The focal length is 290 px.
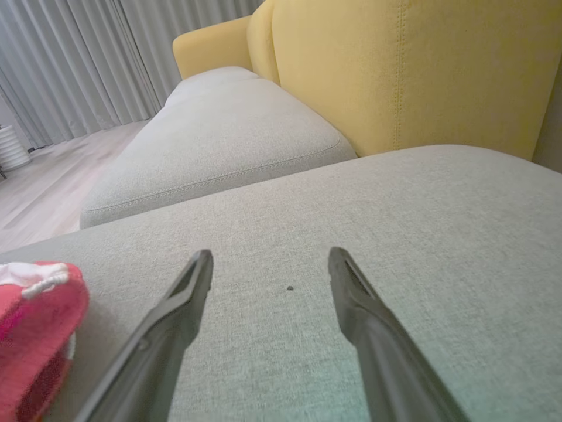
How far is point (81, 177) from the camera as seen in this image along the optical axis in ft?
6.16

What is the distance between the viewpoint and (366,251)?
0.21m

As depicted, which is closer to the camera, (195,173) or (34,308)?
(34,308)

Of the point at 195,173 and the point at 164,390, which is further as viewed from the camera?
the point at 195,173

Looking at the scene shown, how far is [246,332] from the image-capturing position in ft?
0.54

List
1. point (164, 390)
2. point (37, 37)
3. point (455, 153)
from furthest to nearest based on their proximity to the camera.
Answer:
point (37, 37) → point (455, 153) → point (164, 390)

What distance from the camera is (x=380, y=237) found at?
223 millimetres

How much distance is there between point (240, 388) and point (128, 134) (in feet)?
10.27

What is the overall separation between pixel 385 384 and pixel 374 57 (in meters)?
0.53

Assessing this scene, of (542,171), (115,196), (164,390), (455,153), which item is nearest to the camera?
(164,390)

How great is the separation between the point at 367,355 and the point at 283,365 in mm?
89

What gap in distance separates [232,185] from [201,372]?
0.40m

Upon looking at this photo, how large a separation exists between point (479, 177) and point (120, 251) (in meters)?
0.35

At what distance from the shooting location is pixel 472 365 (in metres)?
0.13

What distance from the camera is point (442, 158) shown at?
345 mm

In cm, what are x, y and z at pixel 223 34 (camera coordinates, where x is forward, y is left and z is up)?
(241.1, 46.5, 142.3)

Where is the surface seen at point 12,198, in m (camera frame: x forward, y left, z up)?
(1.825, 1.819, 0.087)

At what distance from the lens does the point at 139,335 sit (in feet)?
0.22

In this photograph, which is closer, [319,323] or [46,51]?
[319,323]

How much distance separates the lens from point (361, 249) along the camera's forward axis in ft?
0.70

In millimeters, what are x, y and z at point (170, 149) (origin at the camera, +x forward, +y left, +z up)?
(611, 235, 129)

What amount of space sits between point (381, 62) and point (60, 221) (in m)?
1.53

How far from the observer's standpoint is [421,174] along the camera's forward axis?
0.31 meters
